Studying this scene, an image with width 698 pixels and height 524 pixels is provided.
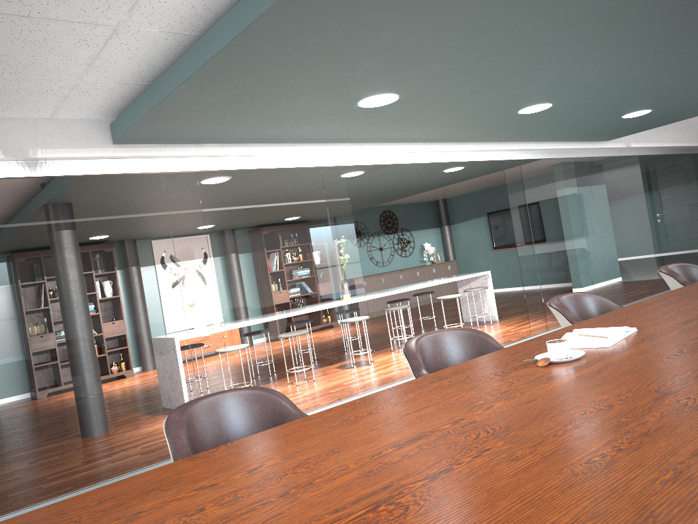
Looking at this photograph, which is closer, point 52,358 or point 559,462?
point 559,462

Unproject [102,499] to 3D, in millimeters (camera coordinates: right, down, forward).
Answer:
(-498, 480, 1221)

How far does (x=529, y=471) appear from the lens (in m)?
1.00

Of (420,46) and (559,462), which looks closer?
(559,462)

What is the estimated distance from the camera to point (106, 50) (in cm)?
264

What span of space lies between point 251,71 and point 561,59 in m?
1.77

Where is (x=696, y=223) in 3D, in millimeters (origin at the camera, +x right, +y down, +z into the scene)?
(4970, -550, 8634)

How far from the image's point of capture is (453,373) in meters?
1.88

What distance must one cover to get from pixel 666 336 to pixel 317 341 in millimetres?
2881

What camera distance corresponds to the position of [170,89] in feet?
9.42

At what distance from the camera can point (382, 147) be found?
16.3 ft

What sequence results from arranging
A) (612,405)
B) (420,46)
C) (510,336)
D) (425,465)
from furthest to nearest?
1. (510,336)
2. (420,46)
3. (612,405)
4. (425,465)

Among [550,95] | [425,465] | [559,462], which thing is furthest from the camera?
[550,95]

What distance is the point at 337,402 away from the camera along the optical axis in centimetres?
452

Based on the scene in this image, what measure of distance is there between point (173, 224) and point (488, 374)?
2.68 m

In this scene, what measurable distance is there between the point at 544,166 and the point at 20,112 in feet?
16.6

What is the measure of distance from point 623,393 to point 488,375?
46cm

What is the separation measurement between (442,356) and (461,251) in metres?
11.4

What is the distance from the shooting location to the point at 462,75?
337 centimetres

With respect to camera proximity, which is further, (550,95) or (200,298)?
(550,95)

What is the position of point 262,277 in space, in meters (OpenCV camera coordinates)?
(-0.61, 0.11, 4.26)

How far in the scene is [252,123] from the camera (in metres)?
3.66

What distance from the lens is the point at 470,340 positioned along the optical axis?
8.18ft
